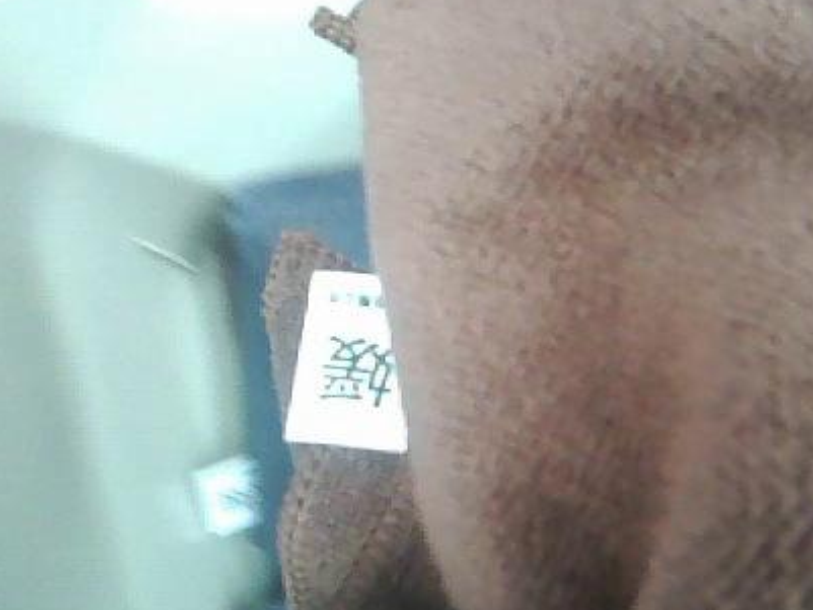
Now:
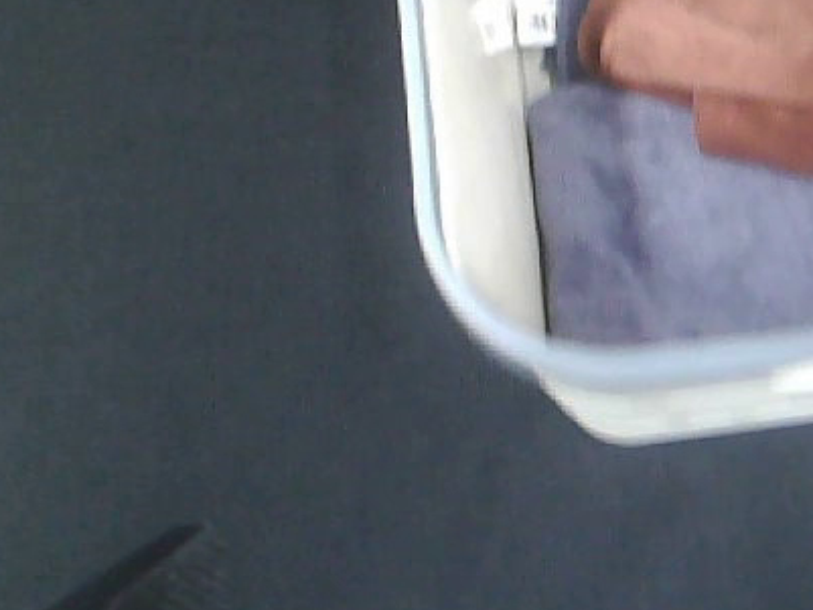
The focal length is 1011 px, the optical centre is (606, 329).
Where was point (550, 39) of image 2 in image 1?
[249, 519]
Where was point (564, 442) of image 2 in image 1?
out of view
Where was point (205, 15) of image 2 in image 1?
out of view
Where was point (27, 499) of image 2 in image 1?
out of view
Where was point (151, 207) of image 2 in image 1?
out of view
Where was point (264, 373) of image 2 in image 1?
out of view
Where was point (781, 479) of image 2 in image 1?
out of view
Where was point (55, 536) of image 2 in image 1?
out of view
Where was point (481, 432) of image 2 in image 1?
out of view
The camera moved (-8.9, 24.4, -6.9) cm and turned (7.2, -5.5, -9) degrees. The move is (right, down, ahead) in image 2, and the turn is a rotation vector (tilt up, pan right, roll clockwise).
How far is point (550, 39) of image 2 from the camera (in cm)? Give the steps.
In image 1: (249, 519)
Lens distortion: small
Without the rotation = (249, 519) rotated by (-7.2, 5.5, 9) degrees = (311, 595)
Parallax in y = 595 - 39 = 556 px
Pixels from centre = 595 - 329 = 266 px
Depth = (focal length * move down - pixels from centre * move ahead) / parallax = (1011 * 24.4 - 266 * (-6.9)) / 556 = (24668.4 - (-1835.4)) / 556 = 26503.8 / 556 = 47.7 cm
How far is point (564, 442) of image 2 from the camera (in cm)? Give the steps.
In image 1: out of view, so can't triangulate
Estimated depth ≈ 44.2 cm
